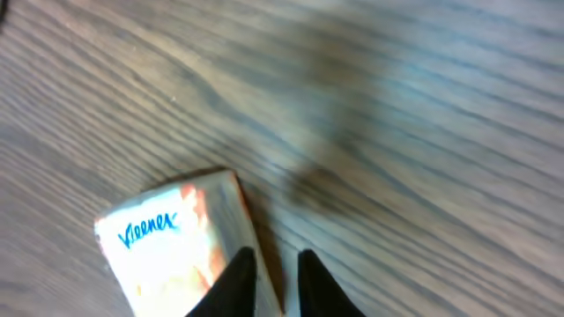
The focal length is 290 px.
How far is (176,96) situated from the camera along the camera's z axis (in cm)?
11.7

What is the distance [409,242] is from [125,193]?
126 mm

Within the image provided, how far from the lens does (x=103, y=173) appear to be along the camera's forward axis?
134mm

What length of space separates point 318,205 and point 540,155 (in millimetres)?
76

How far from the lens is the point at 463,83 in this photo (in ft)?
0.308

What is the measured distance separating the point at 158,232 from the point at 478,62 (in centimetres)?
12.1

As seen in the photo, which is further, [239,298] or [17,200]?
[17,200]

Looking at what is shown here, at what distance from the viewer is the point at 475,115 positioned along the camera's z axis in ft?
0.312

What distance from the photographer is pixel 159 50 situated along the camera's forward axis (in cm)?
11.5

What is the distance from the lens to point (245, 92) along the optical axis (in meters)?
0.111

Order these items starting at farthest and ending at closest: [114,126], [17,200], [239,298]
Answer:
[17,200], [114,126], [239,298]

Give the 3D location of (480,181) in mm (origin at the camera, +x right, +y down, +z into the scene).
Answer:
(70, 9, 99)

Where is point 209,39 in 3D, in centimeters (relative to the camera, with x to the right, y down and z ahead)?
(-2.7, -4.5, 10.9)

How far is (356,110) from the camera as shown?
4.06 inches

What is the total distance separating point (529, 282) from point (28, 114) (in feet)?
0.735

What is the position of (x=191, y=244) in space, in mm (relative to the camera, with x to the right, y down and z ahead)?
(-30, 30, 98)

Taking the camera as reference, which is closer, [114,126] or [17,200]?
[114,126]

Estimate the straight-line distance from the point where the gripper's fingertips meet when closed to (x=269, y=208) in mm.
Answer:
28

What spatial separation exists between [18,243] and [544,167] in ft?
0.808

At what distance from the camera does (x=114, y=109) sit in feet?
0.411

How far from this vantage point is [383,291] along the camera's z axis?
11.6 centimetres

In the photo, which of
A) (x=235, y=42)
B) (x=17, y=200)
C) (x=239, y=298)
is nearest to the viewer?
(x=239, y=298)

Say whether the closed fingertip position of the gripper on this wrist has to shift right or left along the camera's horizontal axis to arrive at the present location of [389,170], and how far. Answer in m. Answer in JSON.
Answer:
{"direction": "right", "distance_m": 0.041}

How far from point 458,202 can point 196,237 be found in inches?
3.69

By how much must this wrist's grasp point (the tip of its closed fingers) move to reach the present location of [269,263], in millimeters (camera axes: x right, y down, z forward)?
(-4, 12, 31)

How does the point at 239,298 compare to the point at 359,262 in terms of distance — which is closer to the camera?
the point at 239,298

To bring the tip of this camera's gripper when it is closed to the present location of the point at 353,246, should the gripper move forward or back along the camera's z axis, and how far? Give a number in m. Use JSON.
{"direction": "forward", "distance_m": 0.020}
